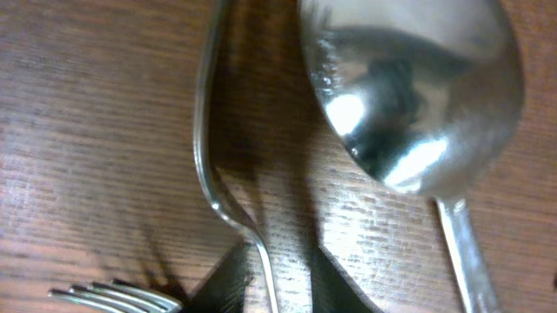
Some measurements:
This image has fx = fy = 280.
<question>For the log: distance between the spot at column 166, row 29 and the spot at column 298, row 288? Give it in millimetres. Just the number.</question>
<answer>96</answer>
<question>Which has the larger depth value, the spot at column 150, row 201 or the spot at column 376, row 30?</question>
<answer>spot at column 150, row 201</answer>
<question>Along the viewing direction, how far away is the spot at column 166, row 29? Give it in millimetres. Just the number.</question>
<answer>72</answer>
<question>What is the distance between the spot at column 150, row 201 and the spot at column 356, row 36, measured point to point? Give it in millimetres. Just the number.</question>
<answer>76</answer>
